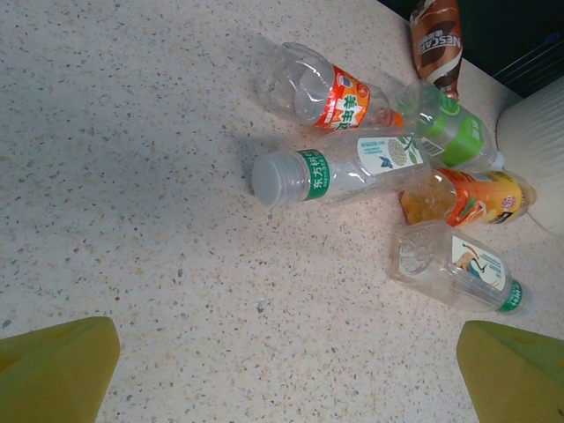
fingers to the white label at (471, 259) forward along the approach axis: 0.181 m
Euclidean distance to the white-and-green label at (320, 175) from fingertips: 0.176 m
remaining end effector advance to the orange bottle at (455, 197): 0.217 m
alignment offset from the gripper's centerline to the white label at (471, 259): right by 0.160 m, down by 0.100 m
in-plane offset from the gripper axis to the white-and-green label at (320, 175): right by 0.024 m, down by 0.020 m
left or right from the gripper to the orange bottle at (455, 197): right
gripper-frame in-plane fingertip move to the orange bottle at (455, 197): right by 0.152 m, down by 0.057 m
